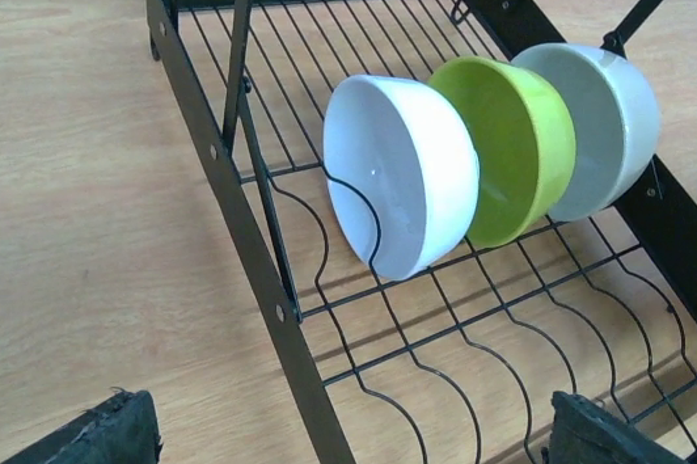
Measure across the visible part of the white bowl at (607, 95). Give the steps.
Actual span ≈ 9.4 cm
Edge pixels: (575, 45), (613, 200)
Span in the image = √((613 - 575)² + (200 - 45)²) = 160 px
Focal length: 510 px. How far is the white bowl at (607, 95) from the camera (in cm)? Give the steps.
Depth = focal length · actual span / span in the image = 510 · 9.4 / 160 = 30.0 cm
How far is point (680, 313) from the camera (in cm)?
37.4
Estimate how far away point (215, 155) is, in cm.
27.5
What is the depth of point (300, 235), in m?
0.323
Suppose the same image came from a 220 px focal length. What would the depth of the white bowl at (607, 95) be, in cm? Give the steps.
Depth = focal length · actual span / span in the image = 220 · 9.4 / 160 = 12.9 cm
